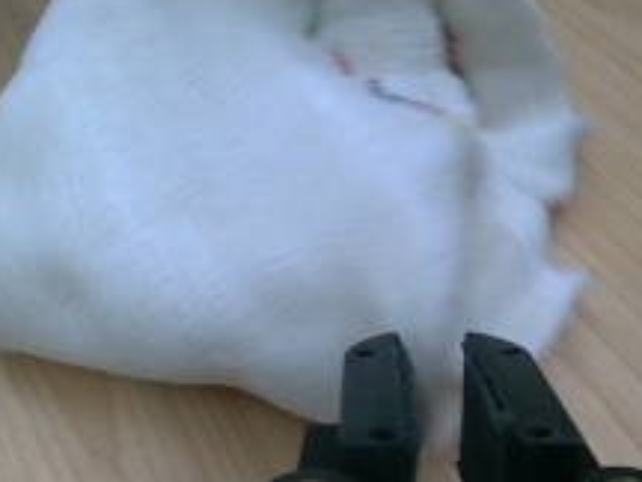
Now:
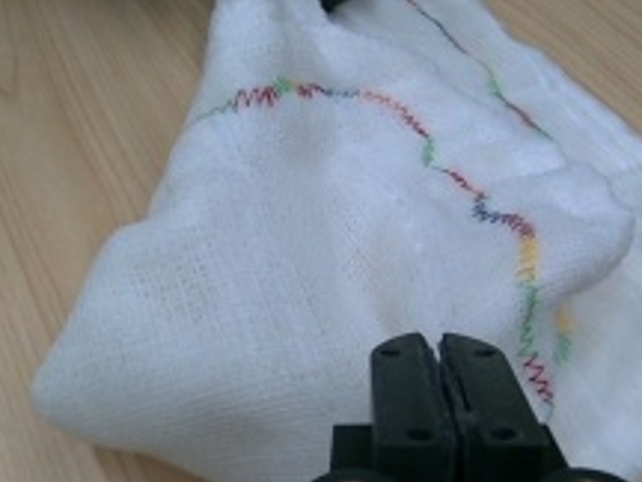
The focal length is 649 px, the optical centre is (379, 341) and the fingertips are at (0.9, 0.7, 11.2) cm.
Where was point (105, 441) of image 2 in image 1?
[2, 346]
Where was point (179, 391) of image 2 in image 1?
[64, 297]
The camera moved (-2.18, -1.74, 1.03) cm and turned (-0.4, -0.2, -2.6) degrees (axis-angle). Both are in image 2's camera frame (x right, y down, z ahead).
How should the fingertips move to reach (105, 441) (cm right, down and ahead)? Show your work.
Same point in image 1: (2, 346)
Lens distortion: small
Corrected for the turn = (2, 346) rotated by (0.4, 0.2, 2.6) degrees = (5, 324)
Shift in y = 324 − 441 = -117 px
Pixels from centre = 324 − 341 = -17 px
Depth = (focal length × move down − pixels from centre × move ahead) ÷ shift = (649 × (-1.74) − (-17) × 1.03) ÷ (-117) = (-1129.26 − (-17.51)) ÷ (-117) = -1111.75 ÷ (-117) = 9.5 cm
Right of the camera = (x − centre x) × depth ÷ focal length = (105 − 379) × 9.5 ÷ 649 = -4.0 cm
Down from the camera = (y − centre y) × depth ÷ focal length = (441 − 341) × 9.5 ÷ 649 = 1.5 cm
From the fingertips = (right, down, depth) − fingertips = (-4.0, 1.5, 9.5) − (0.9, 0.7, 11.2) = (-4.9, 0.8, -1.7) cm
If I closed now, would that point be between the fingertips? maybe
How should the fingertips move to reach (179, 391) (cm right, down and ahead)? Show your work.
Same point in image 1: (64, 297)
Lens distortion: small
Corrected for the turn = (64, 297) rotated by (0.4, 0.2, 2.6) degrees = (69, 278)
Shift in y = 278 − 391 = -113 px
Pixels from centre = 278 − 341 = -63 px
Depth = (focal length × move down − pixels from centre × move ahead) ÷ shift = (649 × (-1.74) − (-63) × 1.03) ÷ (-113) = (-1129.26 − (-64.89)) ÷ (-113) = -1064.37 ÷ (-113) = 9.4 cm
Right of the camera = (x − centre x) × depth ÷ focal length = (179 − 379) × 9.4 ÷ 649 = -2.9 cm
Down from the camera = (y − centre y) × depth ÷ focal length = (391 − 341) × 9.4 ÷ 649 = 0.7 cm
From the fingertips = (right, down, depth) − fingertips = (-2.9, 0.7, 9.4) − (0.9, 0.7, 11.2) = (-3.8, 0.0, -1.8) cm
If I closed now, would that point be between the fingertips? maybe
